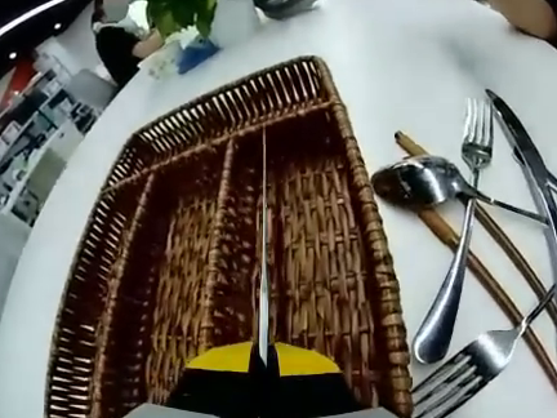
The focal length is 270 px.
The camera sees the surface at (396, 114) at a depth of 21.4 cm.
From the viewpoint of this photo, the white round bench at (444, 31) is 27.0 cm away.
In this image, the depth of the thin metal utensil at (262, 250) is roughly 17.8 cm.
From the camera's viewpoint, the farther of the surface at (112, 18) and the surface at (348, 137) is the surface at (112, 18).
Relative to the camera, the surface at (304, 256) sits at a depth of 16.6 cm.
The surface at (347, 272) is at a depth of 15.0 cm.
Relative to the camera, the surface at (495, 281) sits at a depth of 11.0 cm.
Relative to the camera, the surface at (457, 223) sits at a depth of 14.0 cm.
